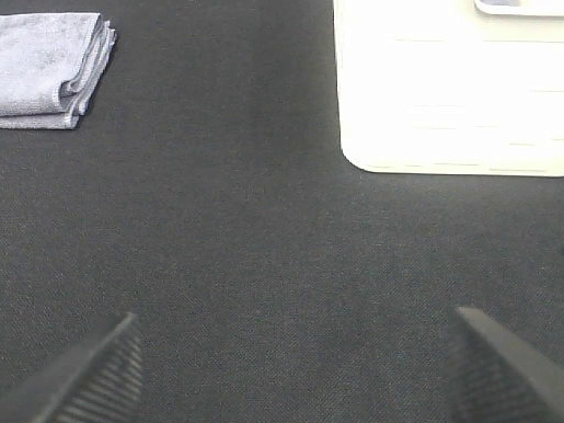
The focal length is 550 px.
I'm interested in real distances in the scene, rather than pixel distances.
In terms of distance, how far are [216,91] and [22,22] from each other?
0.223 meters

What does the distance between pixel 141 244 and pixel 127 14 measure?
339 mm

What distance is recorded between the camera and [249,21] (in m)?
0.632

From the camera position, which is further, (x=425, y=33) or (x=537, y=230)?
(x=537, y=230)

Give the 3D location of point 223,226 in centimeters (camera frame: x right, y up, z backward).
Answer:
(-4.6, -1.2, -43.5)

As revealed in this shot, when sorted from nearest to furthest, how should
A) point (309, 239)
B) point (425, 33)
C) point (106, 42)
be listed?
point (425, 33)
point (309, 239)
point (106, 42)

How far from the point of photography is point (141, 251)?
418mm

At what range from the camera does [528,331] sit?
37.1 cm

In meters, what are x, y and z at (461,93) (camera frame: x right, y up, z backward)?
(0.126, 0.083, -0.384)

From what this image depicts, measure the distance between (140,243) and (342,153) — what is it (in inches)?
7.49

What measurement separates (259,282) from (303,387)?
0.278 ft

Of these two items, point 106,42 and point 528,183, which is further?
point 106,42

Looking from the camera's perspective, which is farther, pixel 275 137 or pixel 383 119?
pixel 275 137

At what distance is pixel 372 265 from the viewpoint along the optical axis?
40.9 centimetres

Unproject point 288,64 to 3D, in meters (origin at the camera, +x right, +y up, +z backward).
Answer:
(0.007, 0.156, -0.578)

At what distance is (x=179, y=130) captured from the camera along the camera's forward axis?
51.0 cm

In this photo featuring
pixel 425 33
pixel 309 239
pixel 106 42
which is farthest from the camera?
pixel 106 42

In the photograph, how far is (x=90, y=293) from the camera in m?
0.395

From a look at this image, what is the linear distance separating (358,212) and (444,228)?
68 millimetres

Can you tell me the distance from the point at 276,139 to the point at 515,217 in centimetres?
21.4

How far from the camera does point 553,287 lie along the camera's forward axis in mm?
393

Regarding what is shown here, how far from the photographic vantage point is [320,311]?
1.259 feet

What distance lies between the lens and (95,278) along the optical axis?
0.403m
